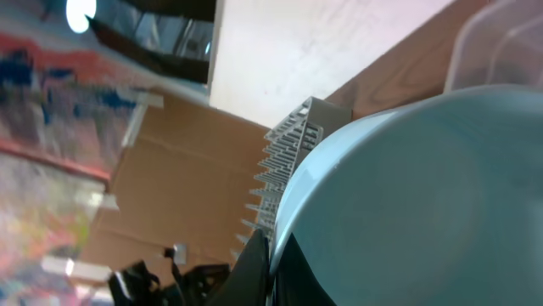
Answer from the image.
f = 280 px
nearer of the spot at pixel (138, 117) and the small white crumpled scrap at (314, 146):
not in this picture
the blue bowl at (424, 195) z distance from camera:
11.9 cm
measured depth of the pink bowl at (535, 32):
not visible
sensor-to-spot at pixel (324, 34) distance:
57.6 cm
